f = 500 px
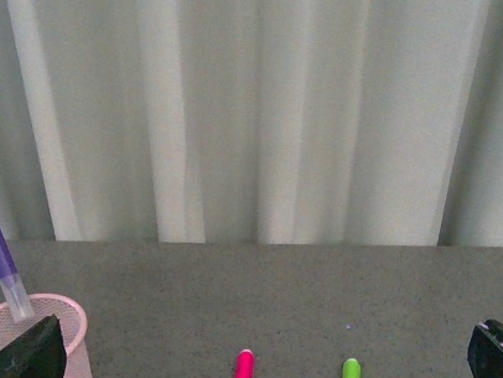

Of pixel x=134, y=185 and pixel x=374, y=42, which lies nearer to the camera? pixel x=374, y=42
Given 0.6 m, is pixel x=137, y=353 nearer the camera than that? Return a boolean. true
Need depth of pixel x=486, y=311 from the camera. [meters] 0.541
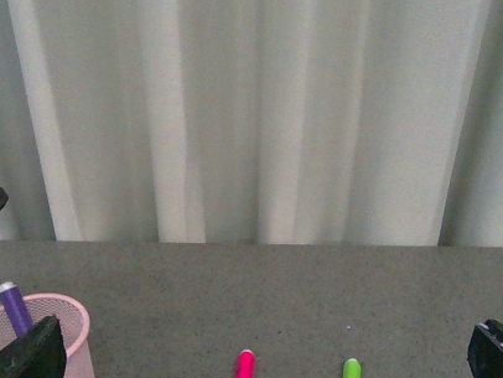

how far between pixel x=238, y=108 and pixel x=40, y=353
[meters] 0.561
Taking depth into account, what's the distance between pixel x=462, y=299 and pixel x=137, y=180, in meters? 0.437
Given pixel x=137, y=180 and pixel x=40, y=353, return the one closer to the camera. pixel x=40, y=353
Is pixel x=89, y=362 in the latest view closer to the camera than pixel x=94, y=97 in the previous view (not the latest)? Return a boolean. true
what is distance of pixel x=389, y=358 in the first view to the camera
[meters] 0.472
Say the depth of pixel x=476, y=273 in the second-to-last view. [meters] 0.603
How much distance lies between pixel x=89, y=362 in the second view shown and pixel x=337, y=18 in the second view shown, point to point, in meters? 0.434
